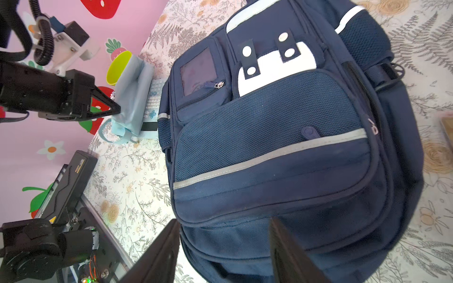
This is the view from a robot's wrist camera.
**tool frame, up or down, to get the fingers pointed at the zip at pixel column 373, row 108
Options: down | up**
up

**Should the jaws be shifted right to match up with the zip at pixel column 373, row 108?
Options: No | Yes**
Yes

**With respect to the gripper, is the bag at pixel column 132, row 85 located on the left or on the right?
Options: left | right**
left

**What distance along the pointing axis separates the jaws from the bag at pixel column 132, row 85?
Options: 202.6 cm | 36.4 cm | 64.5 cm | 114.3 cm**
36.4 cm

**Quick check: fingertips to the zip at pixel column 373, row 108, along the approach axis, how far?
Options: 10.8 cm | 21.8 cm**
10.8 cm

